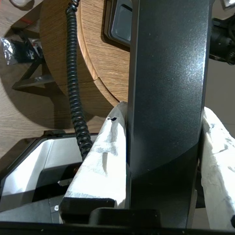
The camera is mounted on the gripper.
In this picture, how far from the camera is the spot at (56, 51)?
The camera sees the spot at (56, 51) at a depth of 43.6 centimeters.
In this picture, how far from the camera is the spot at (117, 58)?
The camera sees the spot at (117, 58) at a depth of 43.1 centimeters.
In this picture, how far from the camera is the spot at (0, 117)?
The camera sees the spot at (0, 117) at a depth of 86.2 centimeters.
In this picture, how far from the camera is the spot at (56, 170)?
The camera sees the spot at (56, 170) at a depth of 68.9 centimeters.
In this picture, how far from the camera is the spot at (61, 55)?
The camera sees the spot at (61, 55) at a depth of 42.9 centimeters.
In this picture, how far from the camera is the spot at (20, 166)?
The camera sees the spot at (20, 166) at a depth of 62.6 centimeters.
